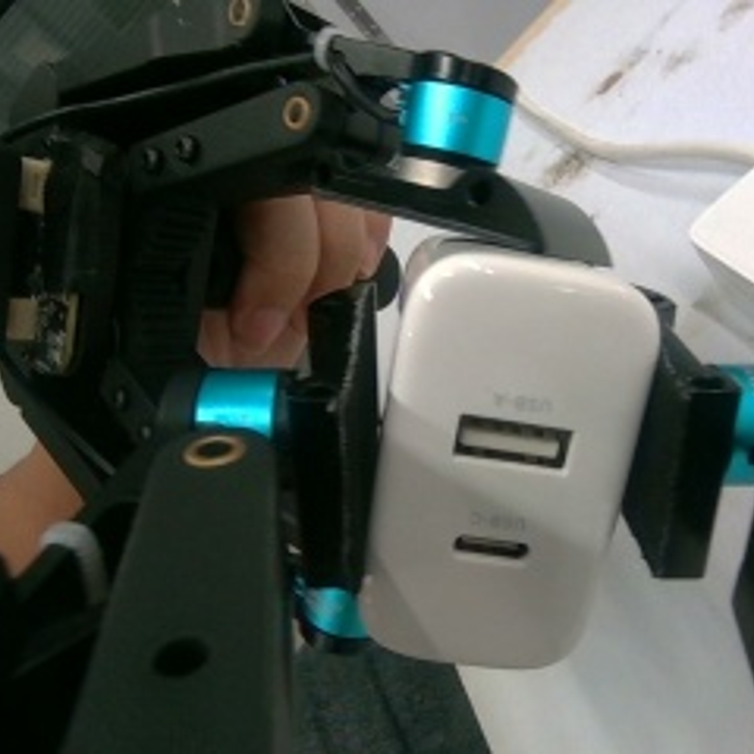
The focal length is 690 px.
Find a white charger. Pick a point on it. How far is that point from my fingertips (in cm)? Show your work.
Where the fingertips would meet: at (483, 416), depth: about 11.2 cm
White charger: at (529, 337), depth: about 8.7 cm
Forward = object depth - fingertip depth = 8.7 - 11.2 = -2.5 cm
Right of the fingertips: about 0.4 cm
Down from the fingertips: about -1.1 cm
Total distance = sqrt(forward^2 + right^2 + down^2) = sqrt((-2.5)^2 + 0.4^2 + (-1.1)^2) = 2.8 cm
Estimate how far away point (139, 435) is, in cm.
13.6
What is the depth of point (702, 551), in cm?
9.0
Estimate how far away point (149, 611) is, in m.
0.054
